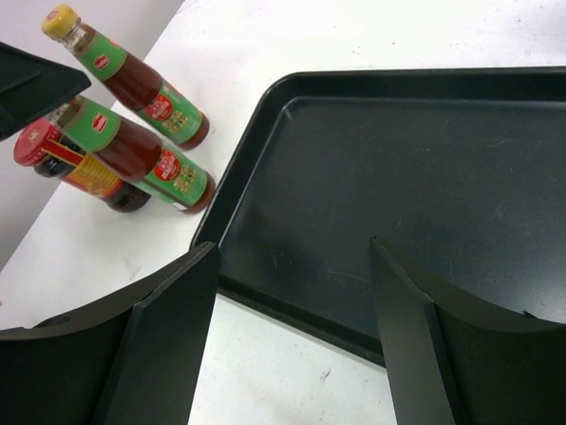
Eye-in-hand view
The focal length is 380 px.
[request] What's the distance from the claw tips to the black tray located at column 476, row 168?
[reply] 7.9 in
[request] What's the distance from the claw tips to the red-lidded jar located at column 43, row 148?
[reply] 13.4 in
